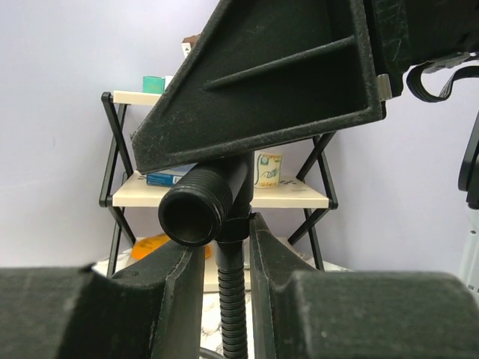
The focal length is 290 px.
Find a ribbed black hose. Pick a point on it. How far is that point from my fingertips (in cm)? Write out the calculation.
Where the fingertips would meet: pixel (228, 220), depth ≈ 14.9 cm
Ribbed black hose: pixel (232, 280), depth ≈ 14.3 cm
Ahead = object depth - fingertip depth = 14.3 - 14.9 = -0.6 cm
Right of the fingertips ≈ 0.2 cm
Down from the fingertips ≈ 2.9 cm
Straight-line distance = √(ahead² + right² + down²) = √((-0.6)² + 0.2² + 2.9²) = 3.0 cm
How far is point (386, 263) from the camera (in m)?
0.816
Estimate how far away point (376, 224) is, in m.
0.815
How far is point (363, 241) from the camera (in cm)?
84.4
